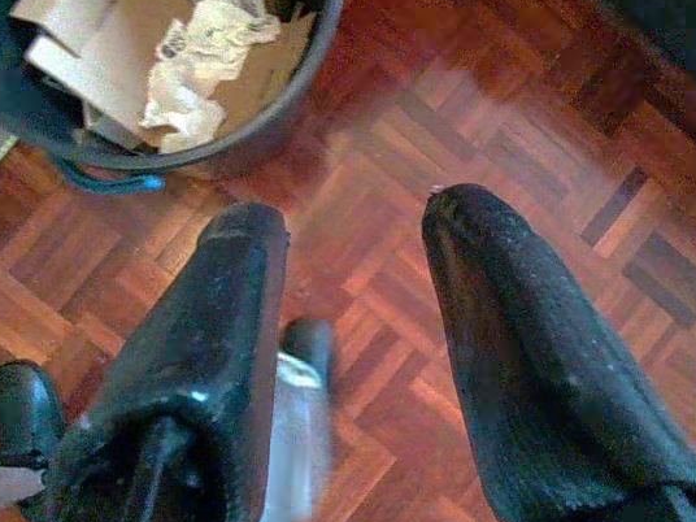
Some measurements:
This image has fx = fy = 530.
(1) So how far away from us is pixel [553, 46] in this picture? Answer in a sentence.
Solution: The camera sees pixel [553, 46] at a depth of 66.5 cm.
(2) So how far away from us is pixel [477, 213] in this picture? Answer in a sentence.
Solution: The camera sees pixel [477, 213] at a depth of 7.9 cm.
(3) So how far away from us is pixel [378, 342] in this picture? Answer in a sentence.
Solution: The camera sees pixel [378, 342] at a depth of 65.6 cm.
